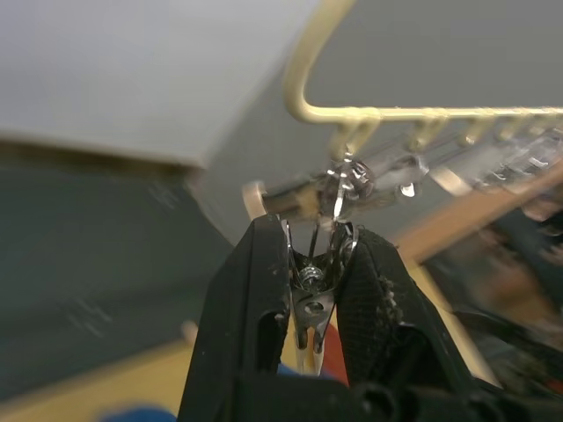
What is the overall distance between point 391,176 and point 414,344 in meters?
0.055

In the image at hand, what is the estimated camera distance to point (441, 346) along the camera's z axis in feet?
0.197

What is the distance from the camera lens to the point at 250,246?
7.8 centimetres

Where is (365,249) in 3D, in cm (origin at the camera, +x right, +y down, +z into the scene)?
(2.1, 0.9, 8.0)

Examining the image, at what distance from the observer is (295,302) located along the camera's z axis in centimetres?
9.1

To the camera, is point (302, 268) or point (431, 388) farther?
point (302, 268)

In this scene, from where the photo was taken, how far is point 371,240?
0.084m

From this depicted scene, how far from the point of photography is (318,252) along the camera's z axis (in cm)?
9.5

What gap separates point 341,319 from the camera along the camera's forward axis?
0.282ft

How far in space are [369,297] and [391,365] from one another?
0.53 inches

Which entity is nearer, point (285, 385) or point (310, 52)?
point (285, 385)

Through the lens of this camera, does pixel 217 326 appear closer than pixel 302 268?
Yes

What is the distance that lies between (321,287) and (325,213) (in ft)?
0.071

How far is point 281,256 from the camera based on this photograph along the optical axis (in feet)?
0.245

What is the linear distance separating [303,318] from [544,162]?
13.4cm

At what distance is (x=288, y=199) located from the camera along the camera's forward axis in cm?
10.3

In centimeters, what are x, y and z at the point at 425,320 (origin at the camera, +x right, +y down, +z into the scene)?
(2.8, 2.1, 6.3)
